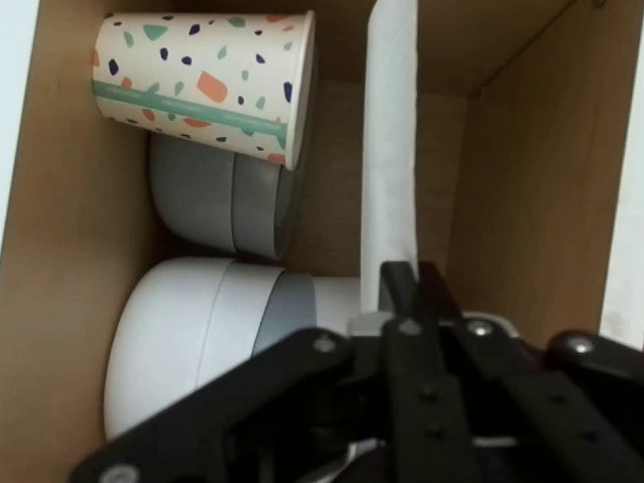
The spotted cup at (196, 81) sits 308 mm from the camera.
The straight-line distance between the spot at pixel (148, 306) and the grey dish at (196, 193) is 86 mm.
Weighing the grey dish at (196, 193) against the spot at pixel (160, 258) for camera distance, the nearer is the grey dish at (196, 193).
Depth-wise, of the spot at pixel (642, 366) and the spot at pixel (22, 438), the nearer is the spot at pixel (642, 366).
Between the spot at pixel (1, 51) and the spot at pixel (138, 0), the one closer to the camera is the spot at pixel (1, 51).
The picture puts the spot at pixel (148, 306) at a depth of 421 mm.
